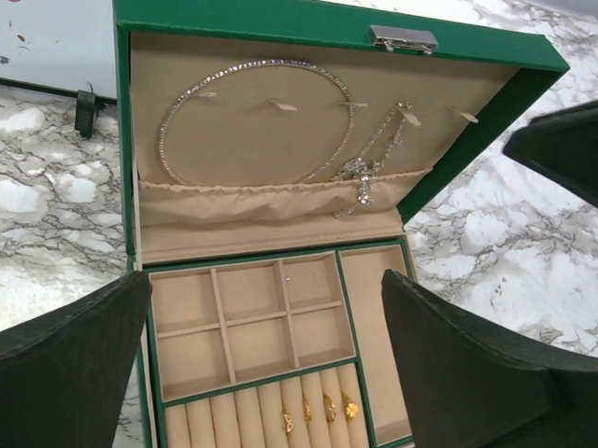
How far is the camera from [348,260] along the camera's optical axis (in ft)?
1.120

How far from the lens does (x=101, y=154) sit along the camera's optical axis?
0.329 m

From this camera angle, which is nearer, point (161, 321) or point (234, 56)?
point (234, 56)

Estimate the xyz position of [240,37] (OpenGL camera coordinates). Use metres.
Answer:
(-0.021, 0.068, -0.147)

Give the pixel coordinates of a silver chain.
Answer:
(365, 174)

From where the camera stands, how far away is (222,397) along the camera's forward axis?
0.869ft

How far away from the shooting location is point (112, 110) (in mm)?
342

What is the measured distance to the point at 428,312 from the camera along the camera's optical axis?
105mm

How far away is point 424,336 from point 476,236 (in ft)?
1.315

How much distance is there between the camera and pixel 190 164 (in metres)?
0.227

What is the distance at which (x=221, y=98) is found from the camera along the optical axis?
7.56 inches

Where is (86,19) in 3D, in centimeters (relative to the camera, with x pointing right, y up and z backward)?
(-15.0, 14.4, -27.8)

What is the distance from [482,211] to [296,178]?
0.305 metres

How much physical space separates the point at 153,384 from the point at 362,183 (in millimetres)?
193

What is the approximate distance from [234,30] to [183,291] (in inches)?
7.36

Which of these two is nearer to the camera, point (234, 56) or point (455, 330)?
point (455, 330)

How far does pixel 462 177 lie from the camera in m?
0.487

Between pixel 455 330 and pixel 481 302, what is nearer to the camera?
pixel 455 330
